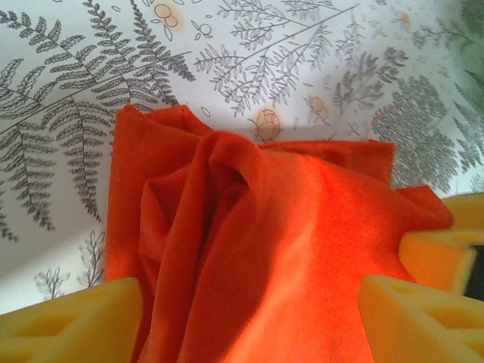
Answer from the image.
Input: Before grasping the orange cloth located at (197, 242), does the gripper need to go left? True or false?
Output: true
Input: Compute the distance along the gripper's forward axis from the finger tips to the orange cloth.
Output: about 2.0 cm
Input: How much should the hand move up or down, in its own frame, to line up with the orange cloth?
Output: up by 0.3 cm
